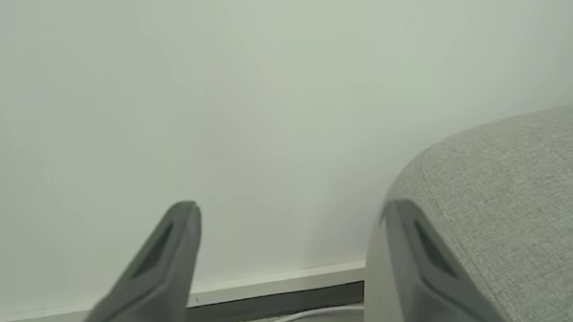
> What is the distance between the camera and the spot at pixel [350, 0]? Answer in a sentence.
I'd estimate 42.6 cm.
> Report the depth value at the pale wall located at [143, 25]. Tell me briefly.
41.8 cm from the camera.
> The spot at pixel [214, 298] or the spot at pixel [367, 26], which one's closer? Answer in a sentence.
The spot at pixel [367, 26] is nearer.
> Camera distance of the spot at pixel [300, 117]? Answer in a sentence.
The depth is 47.8 cm.
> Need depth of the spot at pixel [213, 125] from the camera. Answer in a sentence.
The camera is 47.4 cm from the spot at pixel [213, 125].
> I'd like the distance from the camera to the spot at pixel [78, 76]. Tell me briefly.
Around 43.4 cm.
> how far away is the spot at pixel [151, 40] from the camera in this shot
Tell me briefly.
Depth: 42.5 cm.
